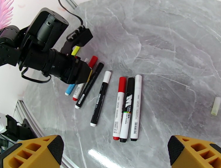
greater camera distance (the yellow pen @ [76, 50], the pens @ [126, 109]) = The yellow pen.
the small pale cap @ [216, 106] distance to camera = 18 cm.
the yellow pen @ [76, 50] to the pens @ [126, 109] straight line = 30 cm.
